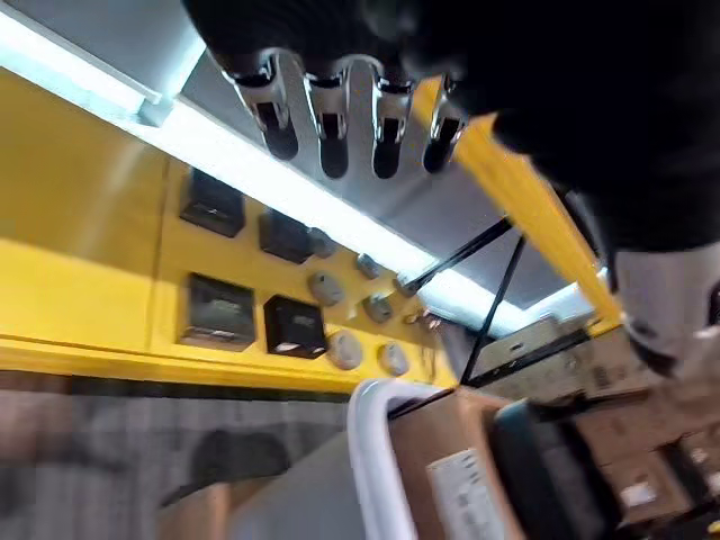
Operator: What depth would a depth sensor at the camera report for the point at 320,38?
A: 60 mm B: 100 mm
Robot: A
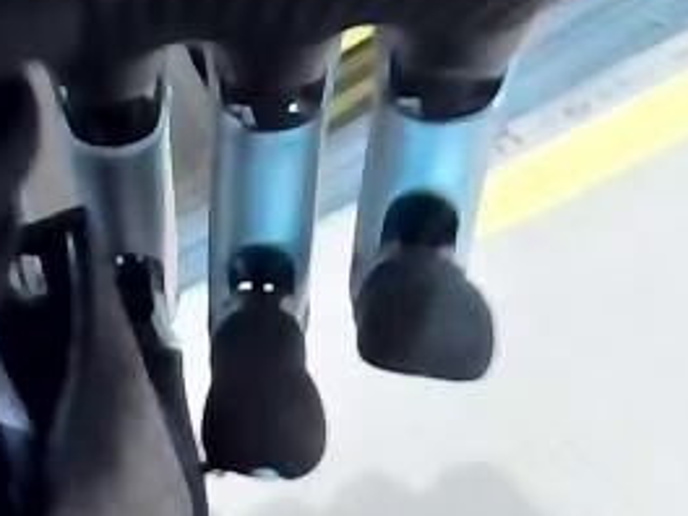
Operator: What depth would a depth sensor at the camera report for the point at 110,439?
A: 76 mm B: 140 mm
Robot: A
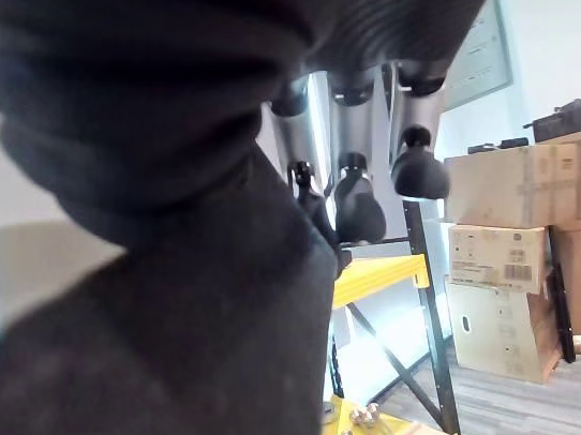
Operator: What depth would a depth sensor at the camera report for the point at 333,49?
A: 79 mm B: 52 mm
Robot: A
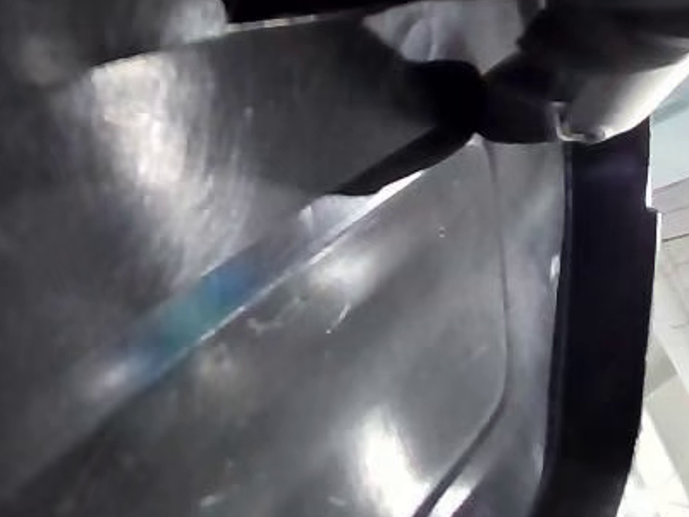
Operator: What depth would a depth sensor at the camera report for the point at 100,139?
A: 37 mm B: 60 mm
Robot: B
